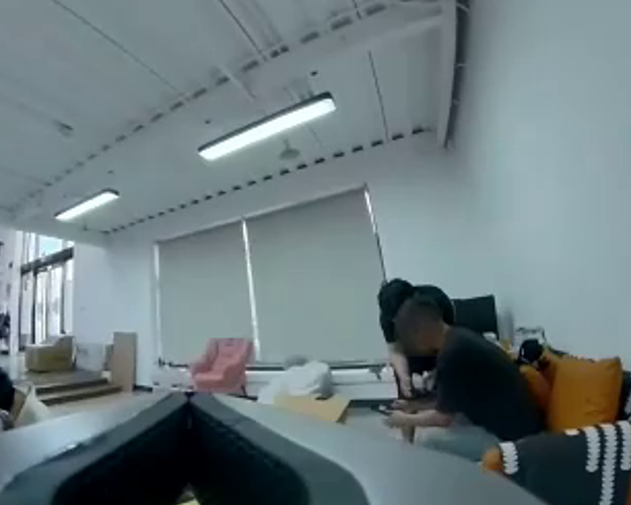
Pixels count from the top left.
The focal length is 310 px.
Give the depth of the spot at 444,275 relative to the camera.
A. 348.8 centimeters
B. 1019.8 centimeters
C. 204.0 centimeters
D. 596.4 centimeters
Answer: A
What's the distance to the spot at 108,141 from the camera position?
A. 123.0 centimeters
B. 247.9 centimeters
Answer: B
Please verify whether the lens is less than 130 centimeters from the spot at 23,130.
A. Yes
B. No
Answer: B
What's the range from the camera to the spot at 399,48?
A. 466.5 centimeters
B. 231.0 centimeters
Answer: B
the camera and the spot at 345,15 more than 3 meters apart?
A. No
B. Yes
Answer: A
